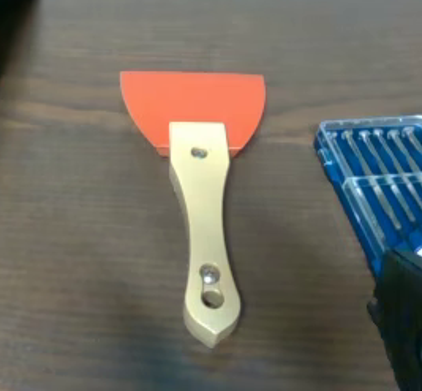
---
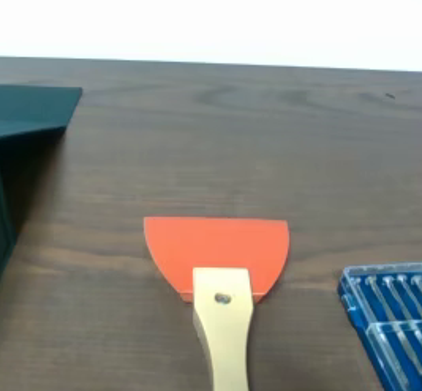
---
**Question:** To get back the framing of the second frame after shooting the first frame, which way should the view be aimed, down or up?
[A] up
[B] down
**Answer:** A

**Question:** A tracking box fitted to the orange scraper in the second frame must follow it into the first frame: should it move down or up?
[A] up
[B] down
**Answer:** A

